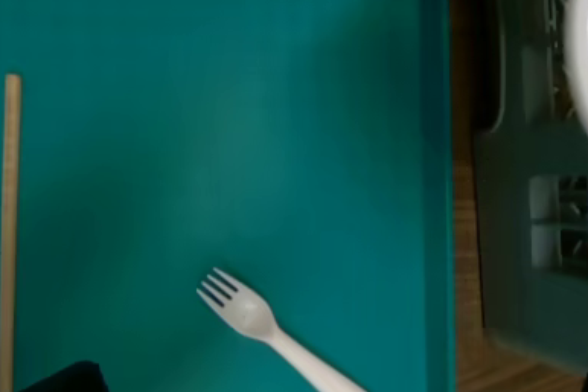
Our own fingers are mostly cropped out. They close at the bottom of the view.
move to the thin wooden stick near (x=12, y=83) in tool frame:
17.8 centimetres left / 1.9 centimetres up / 19.6 centimetres forward.
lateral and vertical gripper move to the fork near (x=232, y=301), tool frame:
7.0 centimetres left / 11.2 centimetres down.
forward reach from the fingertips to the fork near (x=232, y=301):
18.1 centimetres.
